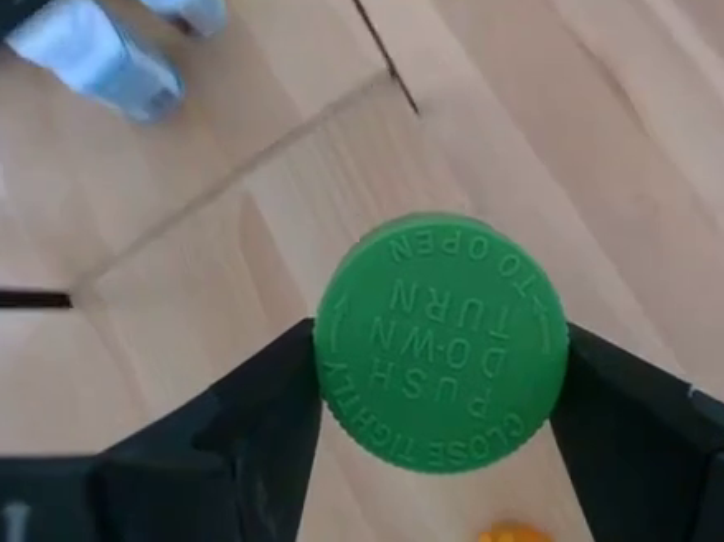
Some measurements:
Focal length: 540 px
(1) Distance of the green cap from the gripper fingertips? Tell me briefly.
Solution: About 0.017 meters straight-line.
